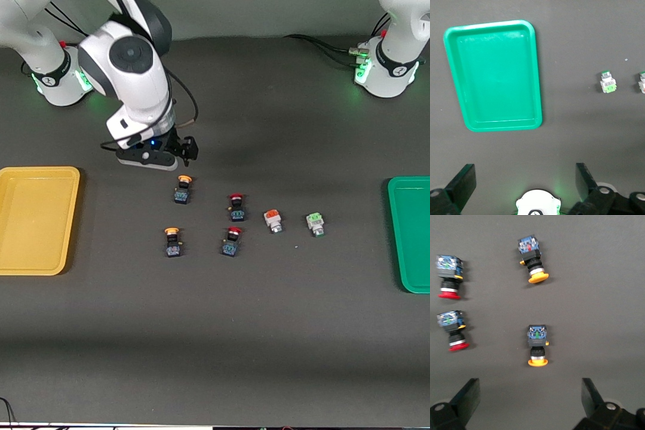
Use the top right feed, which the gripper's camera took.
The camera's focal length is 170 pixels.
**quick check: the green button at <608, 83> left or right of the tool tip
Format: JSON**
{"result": "right"}

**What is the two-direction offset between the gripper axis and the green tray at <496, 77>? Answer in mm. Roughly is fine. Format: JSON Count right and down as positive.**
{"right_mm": -119, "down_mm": -130}

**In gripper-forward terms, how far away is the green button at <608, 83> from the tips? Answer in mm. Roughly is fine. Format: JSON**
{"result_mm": 360}

